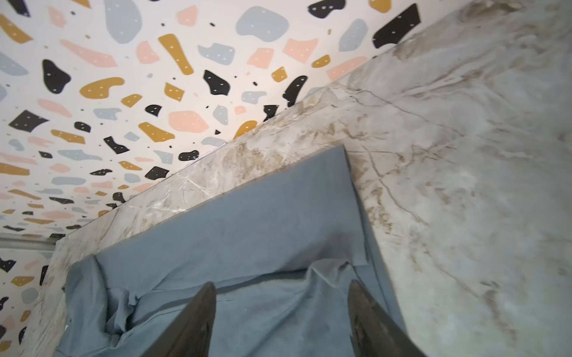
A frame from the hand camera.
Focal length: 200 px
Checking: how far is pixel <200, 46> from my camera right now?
0.248 m
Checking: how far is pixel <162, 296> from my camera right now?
0.309 m
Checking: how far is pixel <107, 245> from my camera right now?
0.453 m
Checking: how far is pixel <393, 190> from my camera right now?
0.200 m
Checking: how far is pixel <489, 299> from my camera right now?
0.144 m
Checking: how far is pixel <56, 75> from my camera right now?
0.252 m
